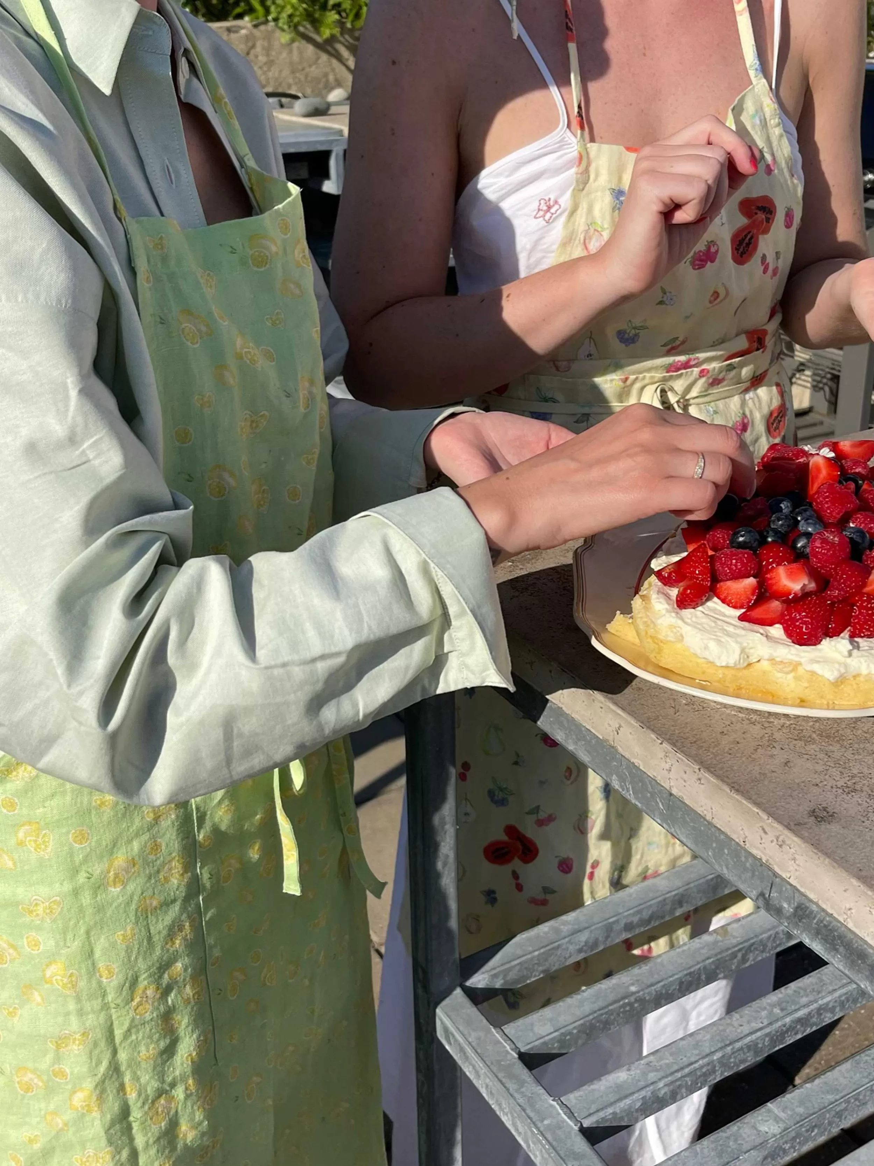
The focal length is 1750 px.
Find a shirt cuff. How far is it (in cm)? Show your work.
Position in the image: (457, 587)
Edge pixels: (427, 493), (494, 687)
Size in pixels = sqrt((494 - 427)**2 + (687 - 493)**2) = 205 px
Real size ~ 12.0 cm
Depth = focal length * real size / size in pixels = 1750 * 12.0 / 205 = 102.4 cm
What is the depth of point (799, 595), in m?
1.167
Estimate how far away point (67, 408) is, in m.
0.939
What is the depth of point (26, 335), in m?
0.932
